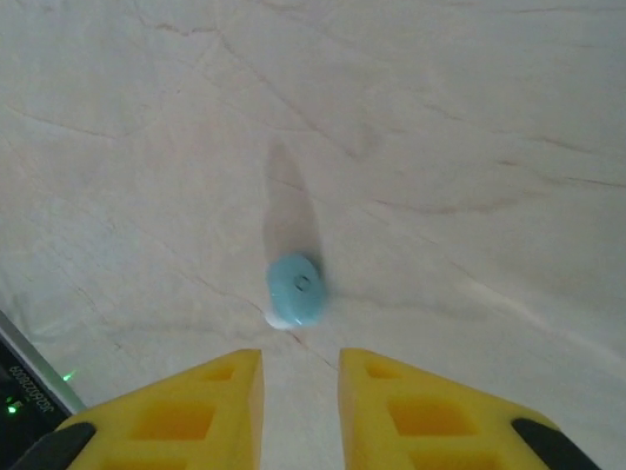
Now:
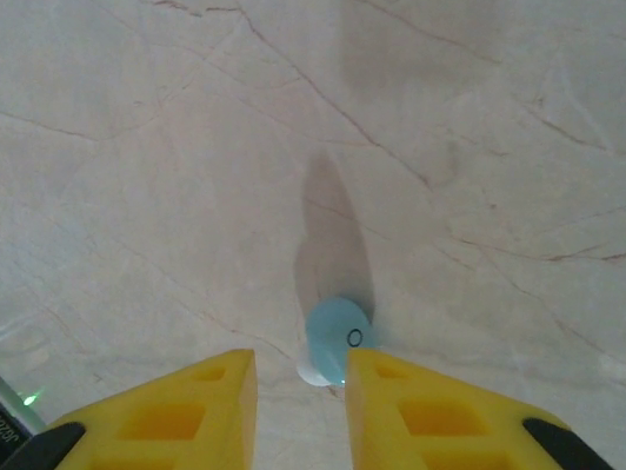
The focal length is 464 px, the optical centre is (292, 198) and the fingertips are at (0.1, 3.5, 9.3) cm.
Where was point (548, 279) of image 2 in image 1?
[442, 229]
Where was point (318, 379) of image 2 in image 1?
[280, 323]
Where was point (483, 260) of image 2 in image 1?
[395, 216]
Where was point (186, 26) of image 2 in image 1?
[178, 44]
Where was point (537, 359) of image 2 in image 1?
[440, 296]
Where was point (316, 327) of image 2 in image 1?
[279, 281]
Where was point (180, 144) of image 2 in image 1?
[176, 137]
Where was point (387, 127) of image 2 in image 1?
[322, 115]
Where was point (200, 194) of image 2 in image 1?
[192, 178]
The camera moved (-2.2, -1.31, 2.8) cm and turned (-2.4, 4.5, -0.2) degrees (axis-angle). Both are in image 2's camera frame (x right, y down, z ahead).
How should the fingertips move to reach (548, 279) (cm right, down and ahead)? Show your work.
Same point in image 1: (442, 229)
Lens distortion: small
Without the rotation = (442, 229) rotated by (2.4, -4.5, 0.2) degrees = (402, 209)
Parallax in x = 402 - 548 = -146 px
Pixels from centre = 402 - 292 = 110 px
Depth = (focal length * move right - pixels from centre * move ahead) / parallax = (464 * (-2.2) - 110 * 2.8) / (-146) = (-1020.8 - 308) / (-146) = -1328.8 / (-146) = 9.1 cm
Right of the camera = (x - centre x) * depth / focal length = (548 - 292) * 9.1 / 464 = 5.0 cm
Down from the camera = (y - centre y) * depth / focal length = (279 - 198) * 9.1 / 464 = 1.6 cm
From the fingertips = (right, down, depth) - fingertips = (5.0, 1.6, 9.1) - (0.1, 3.5, 9.3) = (4.9, -1.9, -0.2) cm
Between the fingers? maybe
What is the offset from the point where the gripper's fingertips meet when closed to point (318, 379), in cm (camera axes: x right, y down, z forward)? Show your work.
Same point in image 1: (280, 323)
Lens distortion: small
Without the rotation = (280, 323) rotated by (2.4, -4.5, 0.2) degrees = (243, 303)
Parallax in y = 303 - 379 = -76 px
Pixels from centre = 303 - 198 = 105 px
Depth = (focal length * move down - pixels from centre * move ahead) / parallax = (464 * (-1.31) - 105 * 2.8) / (-76) = (-607.84 - 294) / (-76) = -901.84 / (-76) = 11.9 cm
Right of the camera = (x - centre x) * depth / focal length = (318 - 292) * 11.9 / 464 = 0.7 cm
Down from the camera = (y - centre y) * depth / focal length = (379 - 198) * 11.9 / 464 = 4.6 cm
From the fingertips = (right, down, depth) - fingertips = (0.7, 4.6, 11.9) - (0.1, 3.5, 9.3) = (0.6, 1.1, 2.6) cm
Between the fingers? no
